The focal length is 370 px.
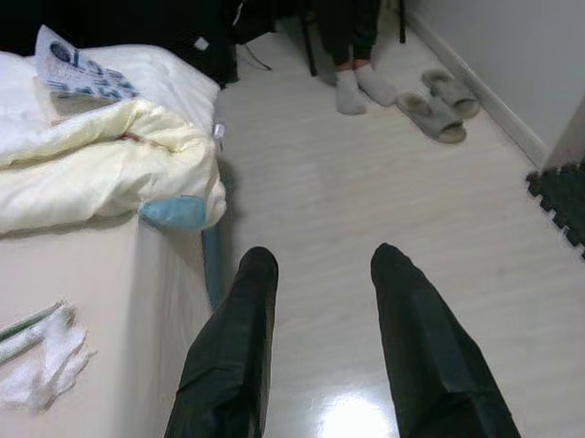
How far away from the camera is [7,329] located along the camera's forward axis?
40.9cm

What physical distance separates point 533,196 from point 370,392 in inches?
27.29

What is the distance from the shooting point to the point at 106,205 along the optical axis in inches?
19.23

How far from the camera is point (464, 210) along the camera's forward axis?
101.6 centimetres

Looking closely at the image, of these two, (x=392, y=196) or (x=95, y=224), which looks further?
(x=392, y=196)

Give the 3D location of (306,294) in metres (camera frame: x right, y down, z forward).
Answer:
(0.025, 0.189, 0.918)

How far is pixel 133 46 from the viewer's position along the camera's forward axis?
2.799 ft

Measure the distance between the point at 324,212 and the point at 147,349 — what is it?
0.708m

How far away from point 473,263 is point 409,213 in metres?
0.210

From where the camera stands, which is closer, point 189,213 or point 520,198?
point 189,213

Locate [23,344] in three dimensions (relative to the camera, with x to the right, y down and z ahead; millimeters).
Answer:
(-295, 137, 400)

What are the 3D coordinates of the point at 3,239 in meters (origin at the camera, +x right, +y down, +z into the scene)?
(-0.400, 0.030, 0.506)

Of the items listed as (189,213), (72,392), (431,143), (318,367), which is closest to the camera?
(72,392)

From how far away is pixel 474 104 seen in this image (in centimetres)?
124.4

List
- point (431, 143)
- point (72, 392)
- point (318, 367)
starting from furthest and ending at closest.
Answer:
point (431, 143) → point (318, 367) → point (72, 392)

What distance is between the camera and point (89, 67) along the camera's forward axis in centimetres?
66.8

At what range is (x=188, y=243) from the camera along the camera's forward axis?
617 mm

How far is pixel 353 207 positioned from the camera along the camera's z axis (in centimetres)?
106.9

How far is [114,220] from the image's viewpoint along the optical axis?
20.13 inches

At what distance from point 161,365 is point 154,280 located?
0.349 ft

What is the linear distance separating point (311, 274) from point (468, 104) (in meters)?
0.808

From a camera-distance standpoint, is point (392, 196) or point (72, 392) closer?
point (72, 392)

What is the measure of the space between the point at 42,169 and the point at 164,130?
170 mm
